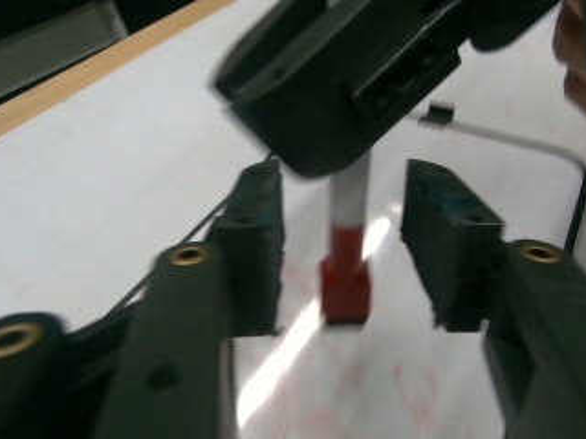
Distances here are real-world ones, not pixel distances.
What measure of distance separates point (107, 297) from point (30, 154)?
0.515 ft

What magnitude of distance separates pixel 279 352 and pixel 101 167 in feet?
0.59

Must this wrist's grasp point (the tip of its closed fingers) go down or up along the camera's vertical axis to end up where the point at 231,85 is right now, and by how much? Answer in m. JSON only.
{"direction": "up", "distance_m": 0.029}

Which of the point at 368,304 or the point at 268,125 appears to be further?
the point at 368,304

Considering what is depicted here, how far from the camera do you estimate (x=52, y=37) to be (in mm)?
1385

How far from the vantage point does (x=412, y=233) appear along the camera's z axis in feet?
0.33

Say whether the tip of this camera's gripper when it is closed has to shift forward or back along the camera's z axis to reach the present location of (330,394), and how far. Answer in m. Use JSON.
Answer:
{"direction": "forward", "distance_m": 0.034}

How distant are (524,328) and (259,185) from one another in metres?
0.06

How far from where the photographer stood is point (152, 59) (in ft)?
1.20

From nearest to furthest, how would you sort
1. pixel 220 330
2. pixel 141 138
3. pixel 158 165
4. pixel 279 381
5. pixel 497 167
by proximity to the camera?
1. pixel 220 330
2. pixel 279 381
3. pixel 497 167
4. pixel 158 165
5. pixel 141 138

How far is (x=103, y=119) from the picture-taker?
30.4cm

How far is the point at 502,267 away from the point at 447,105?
0.20 metres

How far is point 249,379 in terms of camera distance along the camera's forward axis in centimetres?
14.9

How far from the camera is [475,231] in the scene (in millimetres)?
75

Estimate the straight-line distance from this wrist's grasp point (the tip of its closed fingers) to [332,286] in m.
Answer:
0.03

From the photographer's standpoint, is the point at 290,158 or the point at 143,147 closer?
the point at 290,158

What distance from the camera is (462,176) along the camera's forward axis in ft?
0.66

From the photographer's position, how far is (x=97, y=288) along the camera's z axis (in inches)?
7.71

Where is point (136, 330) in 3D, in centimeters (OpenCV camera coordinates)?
(-2.4, 1.7, 6.2)

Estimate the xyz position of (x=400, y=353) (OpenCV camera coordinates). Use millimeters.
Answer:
(40, 50, 145)

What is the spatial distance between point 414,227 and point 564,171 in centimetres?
14.5

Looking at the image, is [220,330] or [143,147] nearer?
[220,330]

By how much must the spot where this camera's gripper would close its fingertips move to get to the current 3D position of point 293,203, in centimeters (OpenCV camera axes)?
(-1.2, -0.4, 10.1)

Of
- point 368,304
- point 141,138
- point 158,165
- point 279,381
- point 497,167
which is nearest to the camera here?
point 368,304

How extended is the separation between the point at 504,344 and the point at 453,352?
7.5 cm

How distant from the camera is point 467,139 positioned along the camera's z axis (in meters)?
0.22

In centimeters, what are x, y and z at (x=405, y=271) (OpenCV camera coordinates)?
(4.9, 2.3, 16.8)
